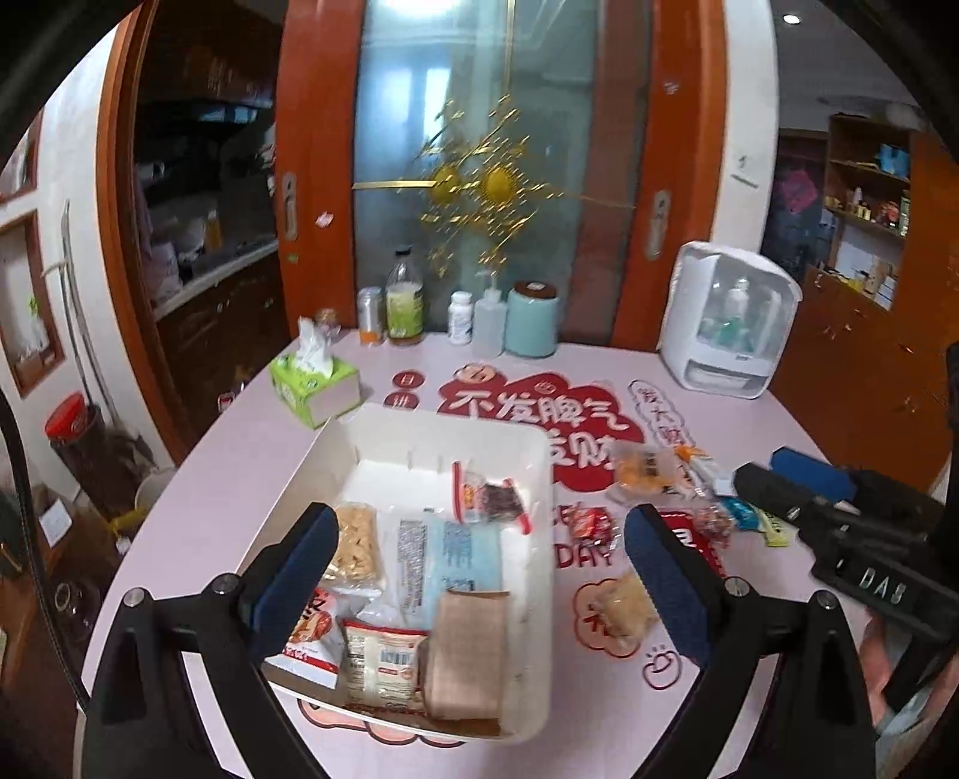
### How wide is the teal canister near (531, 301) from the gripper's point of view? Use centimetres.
The breadth of the teal canister near (531, 301) is about 9.4 cm.

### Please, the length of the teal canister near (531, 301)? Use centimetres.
The true length of the teal canister near (531, 301), not its pixel size, is 14.1 cm.

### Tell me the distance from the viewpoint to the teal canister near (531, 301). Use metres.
Measured from the camera, the teal canister near (531, 301) is 0.624 m away.

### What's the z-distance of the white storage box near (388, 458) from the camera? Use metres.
From the lens, the white storage box near (388, 458) is about 0.422 m away.

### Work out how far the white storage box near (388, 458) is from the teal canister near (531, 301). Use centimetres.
The estimated distance from the teal canister near (531, 301) to the white storage box near (388, 458) is 37.4 cm.

